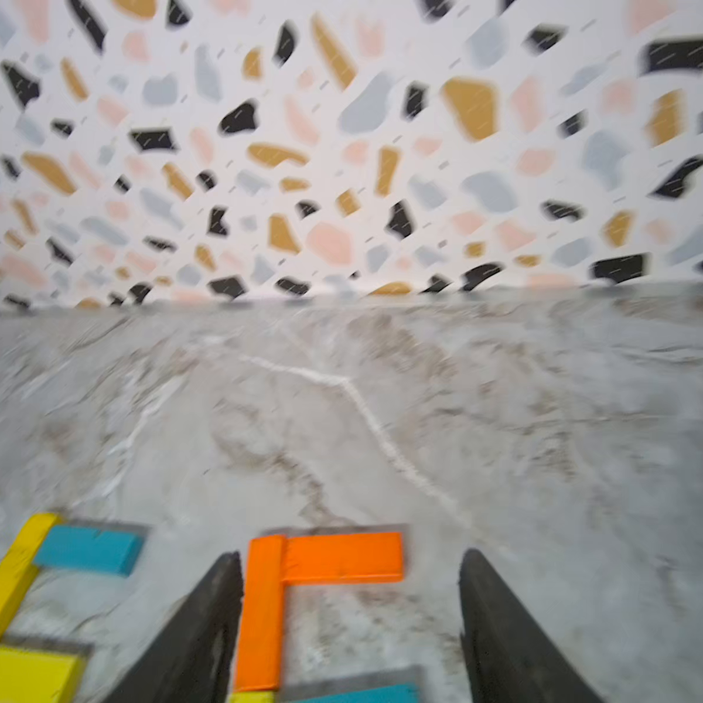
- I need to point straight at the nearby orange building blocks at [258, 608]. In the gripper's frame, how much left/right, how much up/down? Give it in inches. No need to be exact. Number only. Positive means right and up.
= [-3, -7]
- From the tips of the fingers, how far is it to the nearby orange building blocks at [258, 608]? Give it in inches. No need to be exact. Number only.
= 9
